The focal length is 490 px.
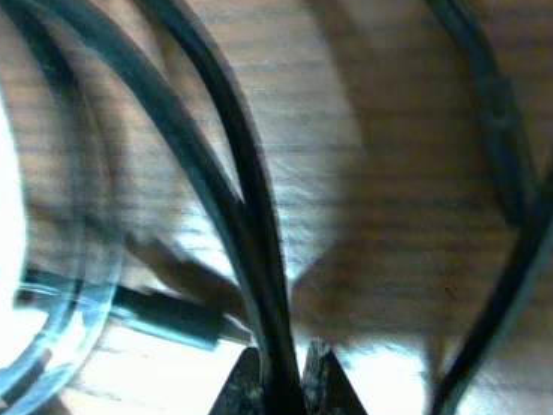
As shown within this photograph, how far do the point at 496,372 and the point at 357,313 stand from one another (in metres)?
0.03

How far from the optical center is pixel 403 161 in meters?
0.09

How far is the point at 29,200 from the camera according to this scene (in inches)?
4.62

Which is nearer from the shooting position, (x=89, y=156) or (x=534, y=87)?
(x=534, y=87)

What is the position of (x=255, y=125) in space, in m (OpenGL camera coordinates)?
(-0.004, 0.017, -0.099)

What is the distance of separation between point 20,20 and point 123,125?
0.109 feet

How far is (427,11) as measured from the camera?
8.6cm

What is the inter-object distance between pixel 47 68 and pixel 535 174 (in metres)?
0.10

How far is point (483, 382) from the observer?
0.318 ft

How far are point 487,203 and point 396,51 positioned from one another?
32 mm

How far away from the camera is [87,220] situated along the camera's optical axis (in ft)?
0.37

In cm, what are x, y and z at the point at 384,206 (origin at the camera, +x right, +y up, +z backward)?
(2.1, 0.0, -9.5)

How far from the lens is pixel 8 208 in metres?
0.12

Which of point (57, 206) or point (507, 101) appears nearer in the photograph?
point (507, 101)

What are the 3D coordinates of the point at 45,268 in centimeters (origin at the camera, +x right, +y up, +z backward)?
(-5.7, -1.5, -12.0)

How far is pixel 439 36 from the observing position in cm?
8.7

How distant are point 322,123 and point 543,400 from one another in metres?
0.07

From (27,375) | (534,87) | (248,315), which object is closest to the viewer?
(534,87)

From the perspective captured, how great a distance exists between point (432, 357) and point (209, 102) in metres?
0.07

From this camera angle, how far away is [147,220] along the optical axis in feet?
0.36

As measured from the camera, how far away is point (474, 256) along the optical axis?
92 millimetres

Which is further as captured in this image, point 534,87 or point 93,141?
point 93,141

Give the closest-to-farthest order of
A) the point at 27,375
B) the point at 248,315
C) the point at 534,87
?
1. the point at 534,87
2. the point at 248,315
3. the point at 27,375
